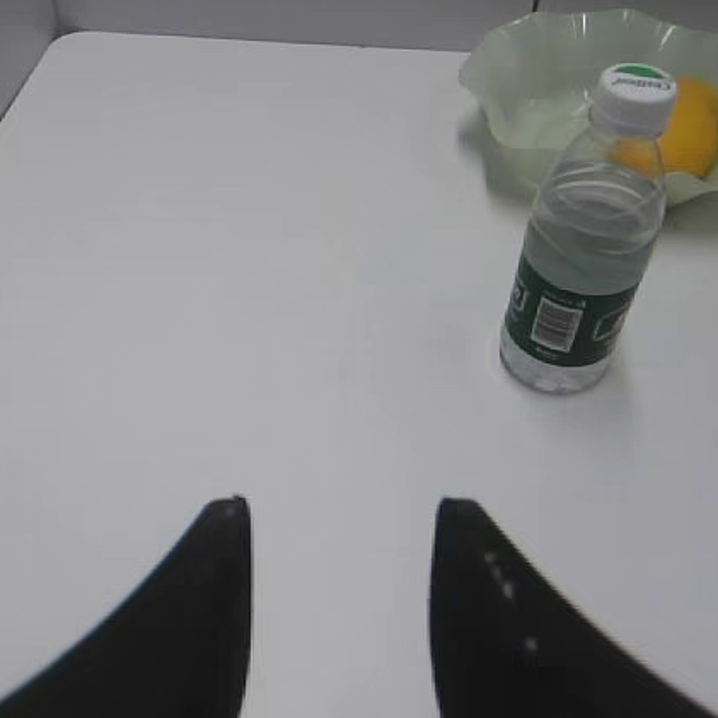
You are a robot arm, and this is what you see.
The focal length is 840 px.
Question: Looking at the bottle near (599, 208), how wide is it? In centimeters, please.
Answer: 5.6 cm.

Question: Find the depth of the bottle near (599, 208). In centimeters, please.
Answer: 37.2 cm.

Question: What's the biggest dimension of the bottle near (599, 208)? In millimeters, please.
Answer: 171 mm.

